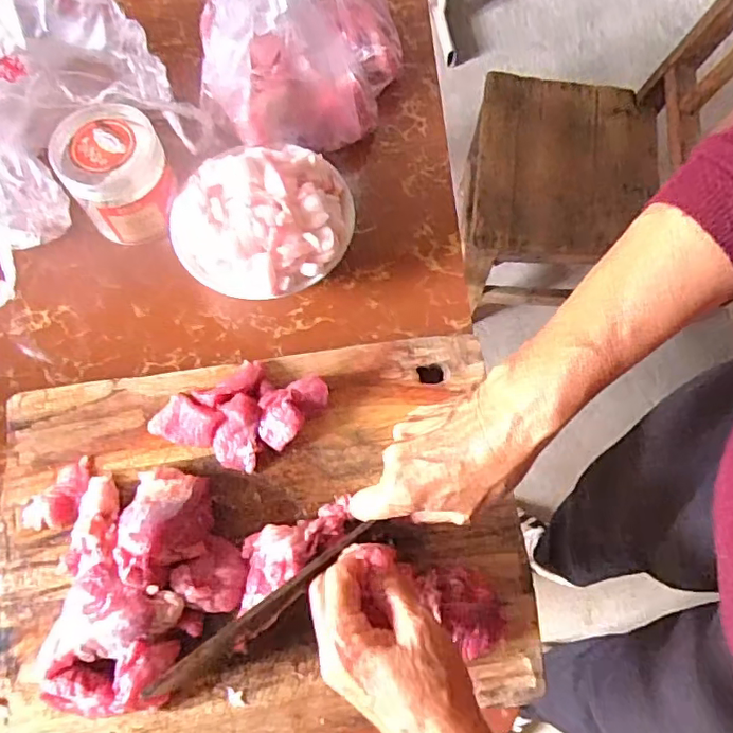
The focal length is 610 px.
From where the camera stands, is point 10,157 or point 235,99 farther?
point 10,157

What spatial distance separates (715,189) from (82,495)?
45.7cm

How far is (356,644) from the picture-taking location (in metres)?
0.309

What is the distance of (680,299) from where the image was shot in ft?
1.012

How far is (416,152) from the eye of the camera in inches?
23.66

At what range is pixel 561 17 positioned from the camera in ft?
4.618

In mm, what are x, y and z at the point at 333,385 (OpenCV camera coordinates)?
(-27, 15, 494)

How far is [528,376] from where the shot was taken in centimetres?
33.0

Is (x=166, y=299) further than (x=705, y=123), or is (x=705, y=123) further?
(x=705, y=123)

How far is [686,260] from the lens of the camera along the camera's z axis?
30.5 centimetres

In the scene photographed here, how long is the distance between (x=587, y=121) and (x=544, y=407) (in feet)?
2.652

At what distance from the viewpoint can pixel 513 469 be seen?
0.329m

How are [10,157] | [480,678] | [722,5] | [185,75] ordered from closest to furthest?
[480,678] → [10,157] → [185,75] → [722,5]

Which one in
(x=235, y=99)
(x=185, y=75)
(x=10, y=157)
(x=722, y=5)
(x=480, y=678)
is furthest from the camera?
(x=722, y=5)

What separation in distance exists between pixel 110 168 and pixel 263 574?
338mm

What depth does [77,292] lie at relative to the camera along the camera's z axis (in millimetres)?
549

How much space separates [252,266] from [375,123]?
0.216 meters

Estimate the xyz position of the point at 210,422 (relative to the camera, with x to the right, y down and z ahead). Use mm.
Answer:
(-118, 42, 463)

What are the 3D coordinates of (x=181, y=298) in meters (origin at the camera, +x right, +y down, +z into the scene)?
(-0.166, -0.061, 0.548)

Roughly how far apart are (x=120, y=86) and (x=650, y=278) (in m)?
0.465

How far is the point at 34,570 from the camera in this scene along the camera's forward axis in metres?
0.449

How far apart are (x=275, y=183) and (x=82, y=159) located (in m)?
0.159
